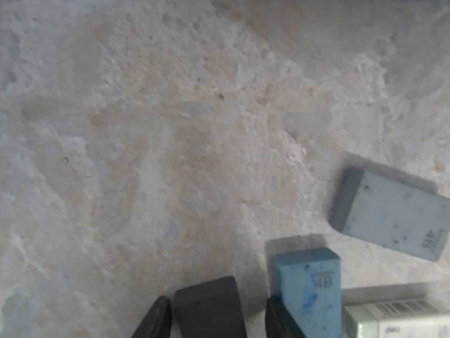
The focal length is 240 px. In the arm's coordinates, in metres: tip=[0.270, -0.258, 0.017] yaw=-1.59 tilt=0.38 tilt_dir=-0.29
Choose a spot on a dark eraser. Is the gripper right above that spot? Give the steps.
Dark eraser: pixel (212, 336)
Where the gripper would land: (220, 305)
Gap right in the picture ≈ -0.003 m
Gap up in the picture ≈ -0.008 m
Picture right, in the arm's axes = (cos(yaw), sin(yaw)) = (cos(-1.59), sin(-1.59)) = (-0.019, -1.000)
Picture up, in the arm's axes = (-sin(yaw), cos(yaw)) = (1.000, -0.019)
Move = gap right * picture right + gap up * picture up = -0.003 * (-0.019, -1.000) + (-0.008) * (1.000, -0.019) = (-0.008, 0.003) m
New position = tip + move = (0.270, -0.258) + (-0.008, 0.003) = (0.262, -0.255) m
Distance to move = sqrt((-0.008)^2 + 0.003^2) = 0.009 m
Lined up (within 0.02 m)? 0.009 < 0.02, so yes
